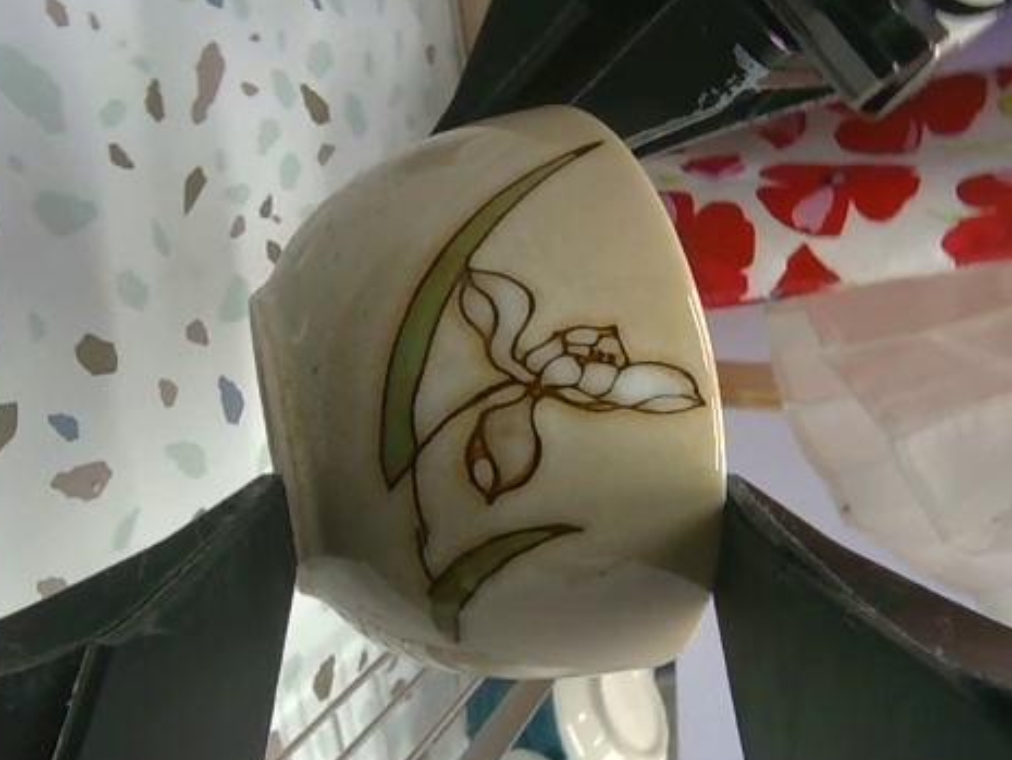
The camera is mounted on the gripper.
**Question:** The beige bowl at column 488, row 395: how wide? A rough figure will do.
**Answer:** 7 cm

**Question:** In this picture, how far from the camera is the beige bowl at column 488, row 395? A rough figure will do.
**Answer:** 13 cm

